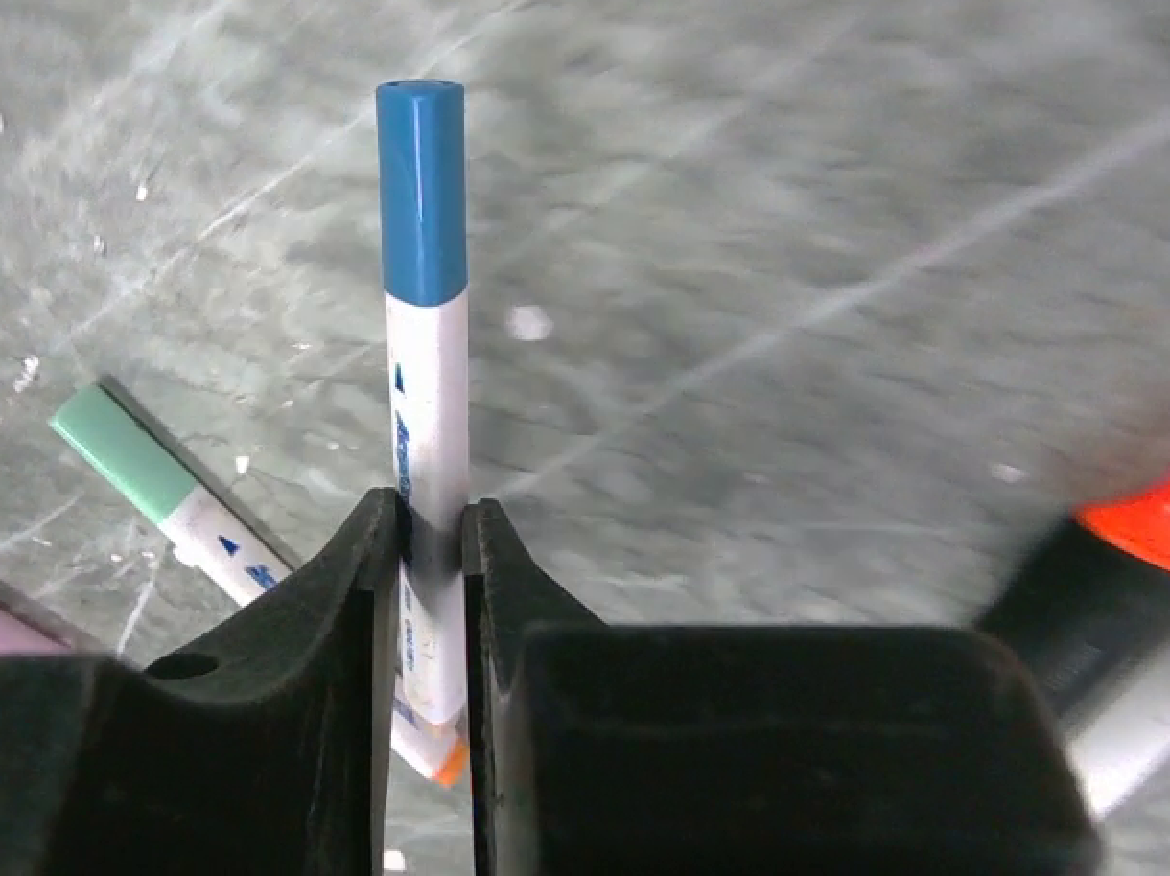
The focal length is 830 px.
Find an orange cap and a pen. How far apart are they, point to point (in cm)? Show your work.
Orange cap: at (1163, 526), depth ≈ 14.8 cm
Pen: at (417, 108), depth ≈ 10.8 cm
Gap across the image ≈ 14.4 cm
Depth gap = 14.8 - 10.8 = 4.0 cm
Distance = √(gap across the image² + depth gap²) = √(14.4² + 4.0²) = 14.9 cm
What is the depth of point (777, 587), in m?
0.18
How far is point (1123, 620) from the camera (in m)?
0.15
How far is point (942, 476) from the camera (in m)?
0.16
